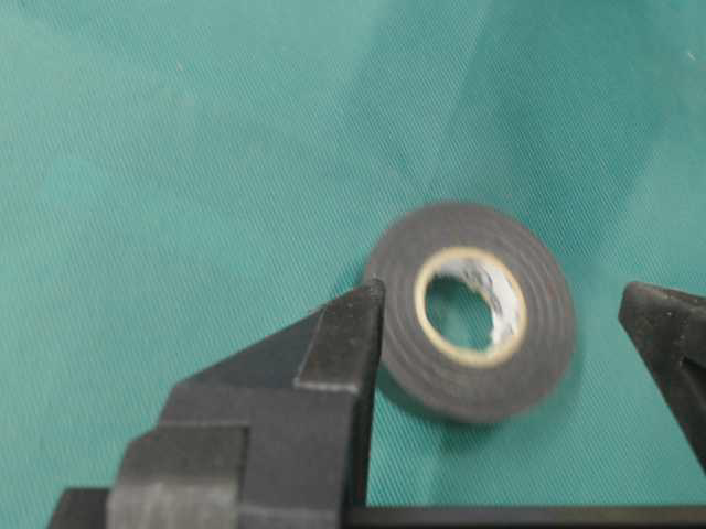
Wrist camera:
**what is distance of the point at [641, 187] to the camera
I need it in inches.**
In this image, the depth of the point at [641, 187] is roughly 11.0 inches.

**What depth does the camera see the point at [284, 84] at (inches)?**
Relative to the camera, the point at [284, 84] sits at a depth of 10.2 inches.

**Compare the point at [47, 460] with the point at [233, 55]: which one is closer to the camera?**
Of the point at [47, 460] and the point at [233, 55], nearest the camera position is the point at [47, 460].

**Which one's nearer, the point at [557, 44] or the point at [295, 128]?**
Comparing the point at [557, 44] with the point at [295, 128], the nearer to the camera is the point at [295, 128].

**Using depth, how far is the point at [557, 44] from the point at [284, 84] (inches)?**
A straight line from the point at [557, 44] to the point at [284, 84] would be 4.8 inches long.

